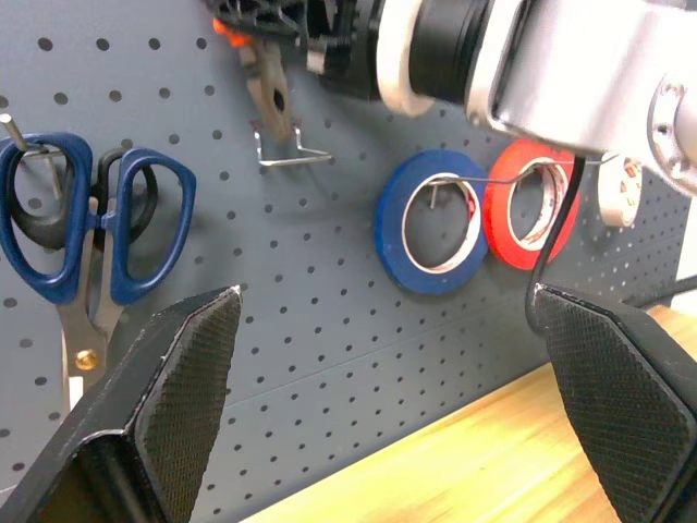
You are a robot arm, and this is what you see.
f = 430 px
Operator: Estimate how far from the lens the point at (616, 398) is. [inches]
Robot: approximately 2.9 inches
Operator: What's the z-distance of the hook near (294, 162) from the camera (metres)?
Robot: approximately 0.262 metres
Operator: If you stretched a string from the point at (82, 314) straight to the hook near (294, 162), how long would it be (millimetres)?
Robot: approximately 141 millimetres
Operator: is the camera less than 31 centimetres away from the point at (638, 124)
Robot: yep
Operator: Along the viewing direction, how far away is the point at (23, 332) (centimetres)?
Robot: approximately 22.7 centimetres
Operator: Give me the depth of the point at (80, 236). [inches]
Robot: approximately 7.5 inches
